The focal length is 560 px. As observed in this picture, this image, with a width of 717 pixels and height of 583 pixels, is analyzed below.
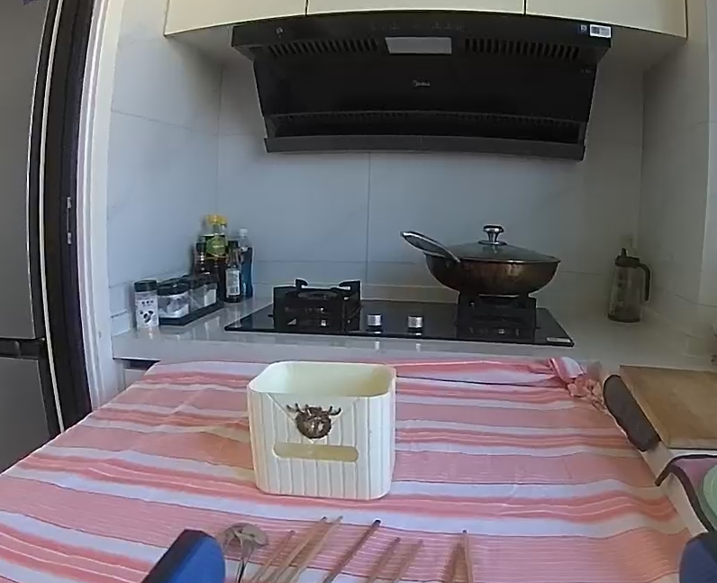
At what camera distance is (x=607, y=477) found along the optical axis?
58.8cm

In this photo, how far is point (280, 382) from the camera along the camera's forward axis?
0.68m

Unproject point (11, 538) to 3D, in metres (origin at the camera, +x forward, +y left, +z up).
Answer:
(0.474, 0.393, -0.244)

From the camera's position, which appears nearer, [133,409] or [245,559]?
[245,559]

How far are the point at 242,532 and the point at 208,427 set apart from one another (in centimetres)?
30.0

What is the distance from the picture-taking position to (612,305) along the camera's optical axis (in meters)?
1.38

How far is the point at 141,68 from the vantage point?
1.19 m

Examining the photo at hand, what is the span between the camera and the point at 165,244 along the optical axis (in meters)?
1.39

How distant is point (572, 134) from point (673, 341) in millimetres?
614

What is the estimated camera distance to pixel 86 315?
109.5 cm

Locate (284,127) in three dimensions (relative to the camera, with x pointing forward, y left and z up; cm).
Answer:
(151.1, 21.8, 46.3)

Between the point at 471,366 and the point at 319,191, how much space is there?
839 millimetres

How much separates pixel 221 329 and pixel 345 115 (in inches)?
25.72

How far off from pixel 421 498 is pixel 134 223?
979 mm

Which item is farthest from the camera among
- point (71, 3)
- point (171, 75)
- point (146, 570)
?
point (171, 75)

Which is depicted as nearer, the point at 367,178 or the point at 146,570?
the point at 146,570

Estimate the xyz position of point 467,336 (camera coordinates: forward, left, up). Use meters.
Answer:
(1.134, -0.225, -0.093)

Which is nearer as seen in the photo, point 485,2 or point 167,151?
point 485,2

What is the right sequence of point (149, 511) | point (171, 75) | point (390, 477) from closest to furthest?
point (149, 511), point (390, 477), point (171, 75)

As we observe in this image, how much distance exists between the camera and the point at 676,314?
43.23 inches

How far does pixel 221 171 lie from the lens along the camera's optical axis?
5.466 ft

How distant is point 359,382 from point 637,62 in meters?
1.22

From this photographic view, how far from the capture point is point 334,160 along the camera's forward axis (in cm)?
160.0
